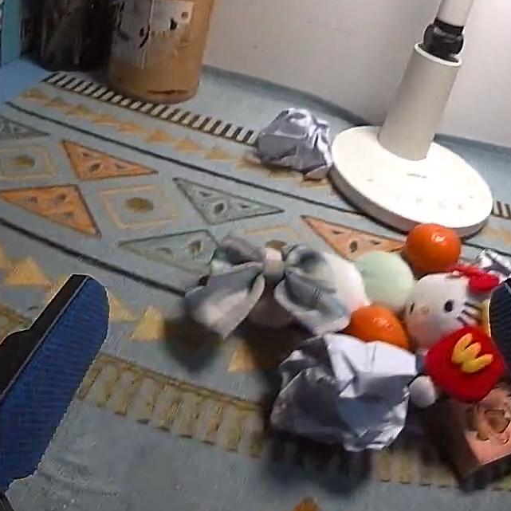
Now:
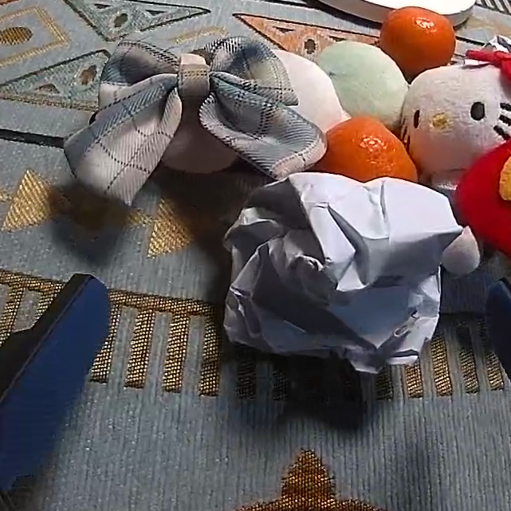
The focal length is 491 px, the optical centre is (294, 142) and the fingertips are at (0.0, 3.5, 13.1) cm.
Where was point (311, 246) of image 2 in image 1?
[329, 372]
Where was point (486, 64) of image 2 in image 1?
[462, 276]
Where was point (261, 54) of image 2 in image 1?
[317, 258]
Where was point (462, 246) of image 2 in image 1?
[421, 386]
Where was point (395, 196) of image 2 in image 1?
[383, 351]
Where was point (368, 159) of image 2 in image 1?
[375, 331]
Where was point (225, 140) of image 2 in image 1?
[287, 309]
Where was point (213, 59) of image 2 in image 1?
[287, 258]
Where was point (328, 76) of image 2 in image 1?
[360, 274]
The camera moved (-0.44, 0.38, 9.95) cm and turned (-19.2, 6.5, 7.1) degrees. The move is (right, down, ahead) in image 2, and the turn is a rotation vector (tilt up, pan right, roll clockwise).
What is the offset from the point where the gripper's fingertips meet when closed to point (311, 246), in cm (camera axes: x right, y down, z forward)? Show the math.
Same point in image 1: (329, 372)
Lens distortion: too large to triangulate
Estimated depth: about 10.7 cm
Right of the camera = (x - centre x) * depth / focal length = (311 - 294) * 10.7 / 491 = 0.4 cm
Down from the camera = (y - centre y) * depth / focal length = (246 - 142) * 10.7 / 491 = 2.3 cm
From the fingertips = (right, down, depth) - fingertips = (0.4, 2.3, 10.7) - (0.0, 3.5, 13.1) = (0.4, -1.2, -2.4) cm
Between the fingers? maybe
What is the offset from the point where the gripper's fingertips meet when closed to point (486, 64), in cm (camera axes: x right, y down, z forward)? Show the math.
Same point in image 1: (462, 276)
Lens distortion: significant, but it mostly cancels in the depth
Without the rotation = (462, 276) rotated by (19.2, -6.5, -7.1) degrees = (402, 90)
Shift in x = 402 - 486 = -84 px
Pixels from centre = 402 - 294 = 108 px
Depth = (focal length * move right - pixels from centre * move ahead) / shift = (491 * (-0.44) - 108 * 9.95) / (-84) = (-216.04 - 1074.6) / (-84) = -1290.64 / (-84) = 15.4 cm
Right of the camera: about 6.4 cm
Down from the camera: about -2.6 cm
From the fingertips = (right, down, depth) - fingertips = (6.4, -2.6, 15.4) - (0.0, 3.5, 13.1) = (6.4, -6.1, 2.3) cm
Between the fingers? no
